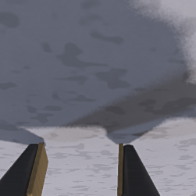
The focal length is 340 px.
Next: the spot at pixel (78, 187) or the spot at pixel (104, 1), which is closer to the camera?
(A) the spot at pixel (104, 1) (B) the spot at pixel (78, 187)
(A)
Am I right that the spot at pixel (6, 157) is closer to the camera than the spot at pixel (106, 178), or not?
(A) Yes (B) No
(A)
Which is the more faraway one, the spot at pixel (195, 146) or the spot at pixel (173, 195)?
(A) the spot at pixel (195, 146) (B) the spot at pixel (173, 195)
(B)
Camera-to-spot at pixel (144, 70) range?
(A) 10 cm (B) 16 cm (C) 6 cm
(C)
